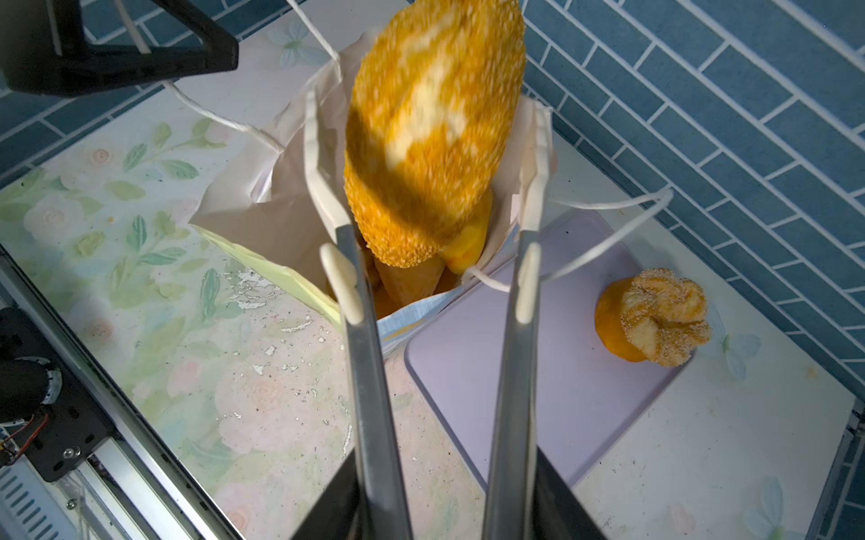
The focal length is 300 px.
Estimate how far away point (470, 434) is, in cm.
40.2
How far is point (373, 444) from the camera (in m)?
0.07
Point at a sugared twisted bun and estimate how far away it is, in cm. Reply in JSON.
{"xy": [665, 325], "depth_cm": 40.1}
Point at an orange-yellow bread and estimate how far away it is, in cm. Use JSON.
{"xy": [439, 75], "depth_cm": 11.8}
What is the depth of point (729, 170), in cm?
41.0
